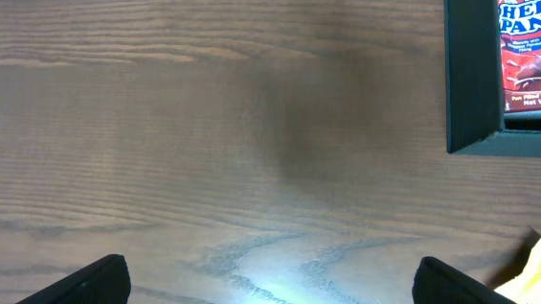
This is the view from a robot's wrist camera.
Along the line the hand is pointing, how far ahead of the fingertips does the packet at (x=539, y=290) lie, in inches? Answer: about 4.2 in
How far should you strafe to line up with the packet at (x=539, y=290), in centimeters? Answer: right 21.8 cm
